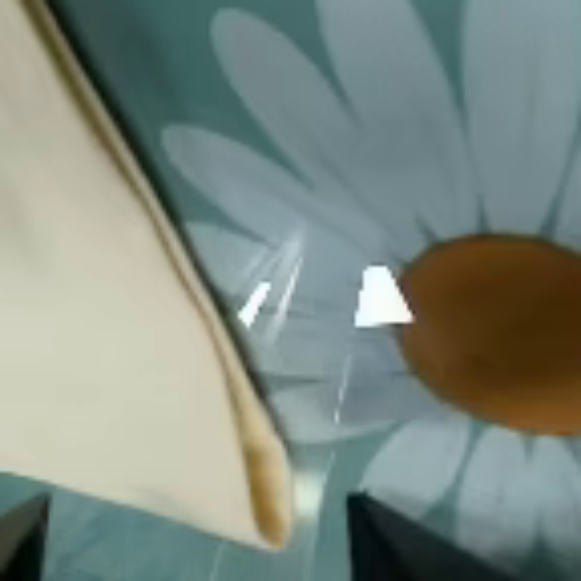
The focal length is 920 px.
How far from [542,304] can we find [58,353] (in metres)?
0.10

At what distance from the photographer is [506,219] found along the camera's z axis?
0.12m

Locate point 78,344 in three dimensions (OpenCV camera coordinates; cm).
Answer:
(-4.3, 1.1, 18.3)

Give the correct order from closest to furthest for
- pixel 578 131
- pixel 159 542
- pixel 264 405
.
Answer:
pixel 578 131, pixel 264 405, pixel 159 542

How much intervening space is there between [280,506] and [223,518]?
0.02 meters

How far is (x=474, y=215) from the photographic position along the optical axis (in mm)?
127

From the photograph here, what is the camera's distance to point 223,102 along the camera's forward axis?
0.13 m

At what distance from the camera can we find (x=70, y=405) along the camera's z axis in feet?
0.65

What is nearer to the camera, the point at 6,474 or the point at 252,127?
the point at 252,127

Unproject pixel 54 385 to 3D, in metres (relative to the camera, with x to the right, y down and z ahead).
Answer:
(-0.051, 0.021, 0.196)

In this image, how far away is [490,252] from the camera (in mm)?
130

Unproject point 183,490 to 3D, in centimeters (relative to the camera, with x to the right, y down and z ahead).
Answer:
(-2.3, 4.4, 19.9)

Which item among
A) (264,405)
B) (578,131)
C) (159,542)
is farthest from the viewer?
(159,542)

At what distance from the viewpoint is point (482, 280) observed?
0.437 ft

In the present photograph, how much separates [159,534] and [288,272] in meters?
0.10

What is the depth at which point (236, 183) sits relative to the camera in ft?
0.47

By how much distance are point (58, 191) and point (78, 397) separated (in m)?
0.06

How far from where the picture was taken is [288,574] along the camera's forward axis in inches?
8.26

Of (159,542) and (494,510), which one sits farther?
(159,542)

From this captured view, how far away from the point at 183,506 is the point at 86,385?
0.04 m

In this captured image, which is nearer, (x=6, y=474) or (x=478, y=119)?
(x=478, y=119)

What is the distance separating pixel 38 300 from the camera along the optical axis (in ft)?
0.59
